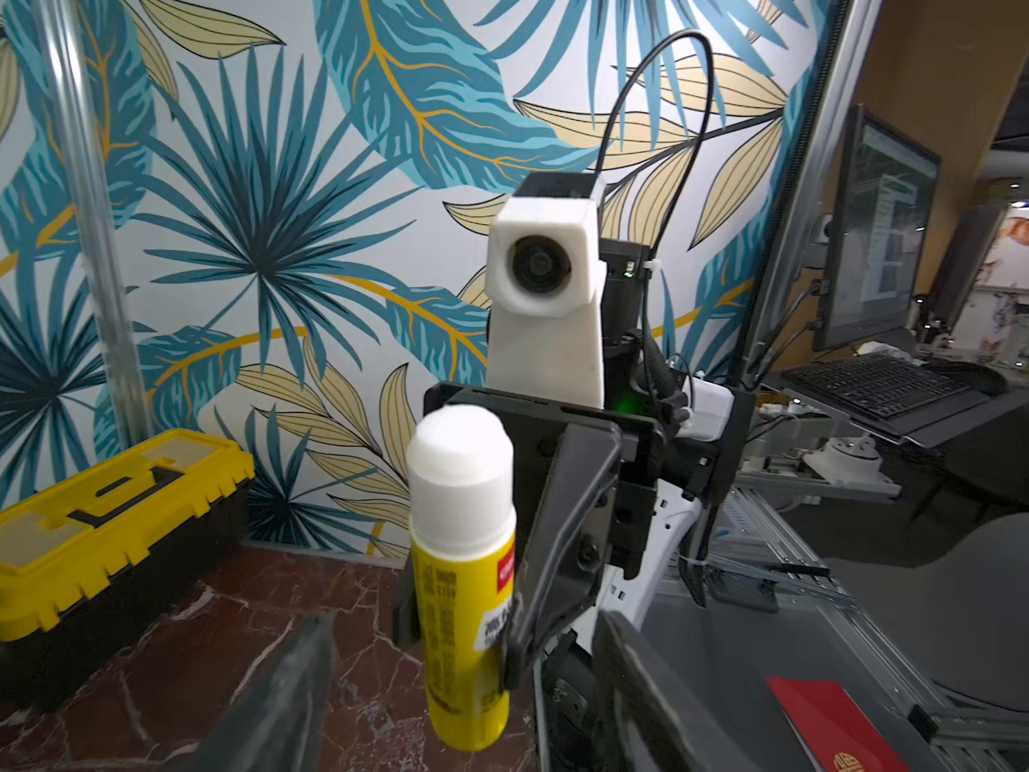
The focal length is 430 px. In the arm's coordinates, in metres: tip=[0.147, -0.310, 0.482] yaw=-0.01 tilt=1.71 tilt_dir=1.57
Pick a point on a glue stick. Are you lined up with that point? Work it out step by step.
Glue stick: pixel (460, 454)
Where the gripper would land if it went straight down: (461, 629)
Gap right in the image ~ -0.003 m
Gap up in the image ~ 0.002 m
Image right, in the arm's axes = (cos(yaw), sin(yaw)) = (cos(-0.01), sin(-0.01)) = (1.000, -0.010)
Image up, in the arm's axes = (-sin(yaw), cos(yaw)) = (0.010, 1.000)
Move = gap right * image right + gap up * image up = -0.003 * (1.000, -0.010) + 0.002 * (0.010, 1.000) = (-0.003, 0.002) m
New position = tip + move = (0.147, -0.310) + (-0.003, 0.002) = (0.144, -0.308) m
Length of the move = sqrt((-0.003)**2 + 0.002**2) = 0.004 m
Lined up (within 0.02 m)? 0.004 < 0.02, so yes
